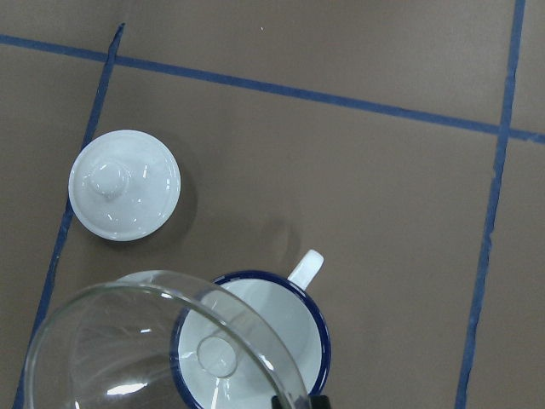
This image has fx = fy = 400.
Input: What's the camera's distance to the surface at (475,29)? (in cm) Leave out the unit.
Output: 37.9
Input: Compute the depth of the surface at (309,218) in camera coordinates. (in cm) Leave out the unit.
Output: 36.9
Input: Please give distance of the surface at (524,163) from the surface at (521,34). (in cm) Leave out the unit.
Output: 12.5
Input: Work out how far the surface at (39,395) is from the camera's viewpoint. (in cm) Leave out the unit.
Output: 22.0
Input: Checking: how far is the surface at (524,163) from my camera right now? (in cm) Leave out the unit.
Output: 36.2
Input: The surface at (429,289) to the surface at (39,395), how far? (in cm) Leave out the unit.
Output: 30.4
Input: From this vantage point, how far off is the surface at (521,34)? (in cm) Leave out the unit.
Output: 37.6
